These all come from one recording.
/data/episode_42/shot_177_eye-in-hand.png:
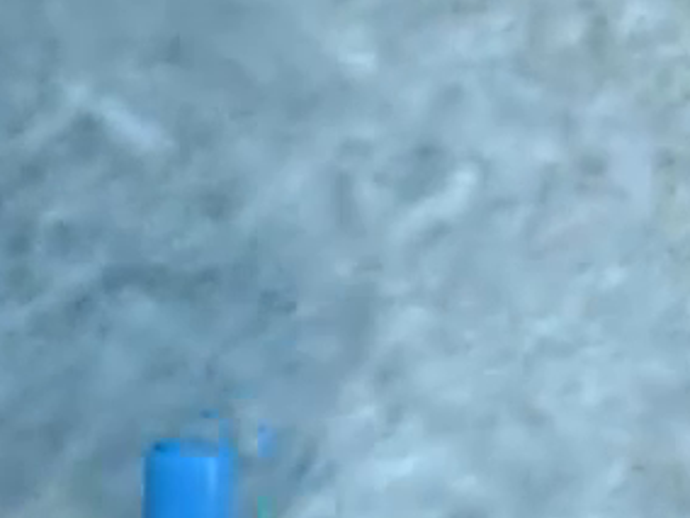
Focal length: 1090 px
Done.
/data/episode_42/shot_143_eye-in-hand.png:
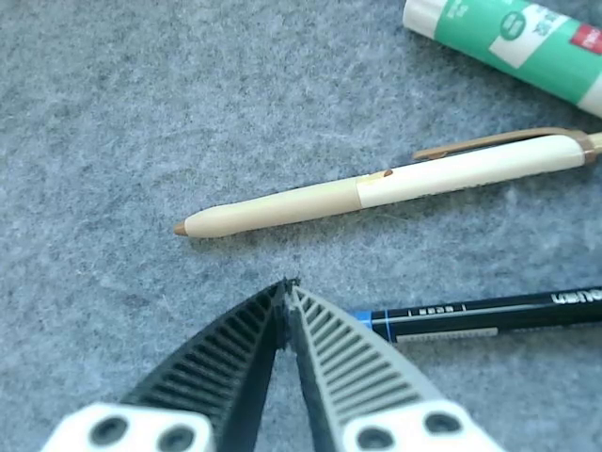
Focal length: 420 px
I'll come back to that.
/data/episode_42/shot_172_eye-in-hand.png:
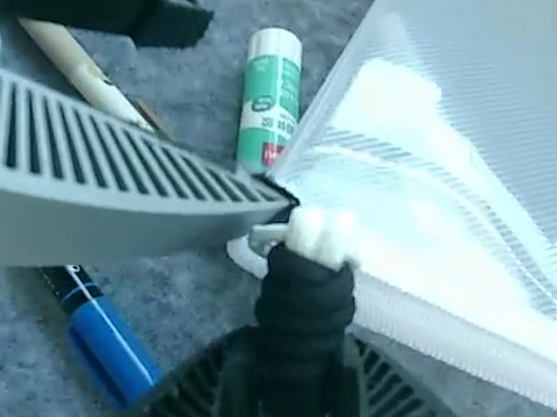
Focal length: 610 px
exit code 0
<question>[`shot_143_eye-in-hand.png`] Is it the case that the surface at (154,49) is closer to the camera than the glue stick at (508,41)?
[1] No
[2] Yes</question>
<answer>1</answer>
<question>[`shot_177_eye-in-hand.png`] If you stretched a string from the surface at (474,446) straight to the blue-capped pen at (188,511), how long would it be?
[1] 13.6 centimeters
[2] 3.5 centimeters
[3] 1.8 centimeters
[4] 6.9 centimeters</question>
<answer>2</answer>
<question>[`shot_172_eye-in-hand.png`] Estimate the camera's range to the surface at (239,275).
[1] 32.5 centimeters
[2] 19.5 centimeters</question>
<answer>2</answer>
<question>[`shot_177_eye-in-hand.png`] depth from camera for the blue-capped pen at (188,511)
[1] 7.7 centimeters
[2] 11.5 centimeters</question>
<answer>2</answer>
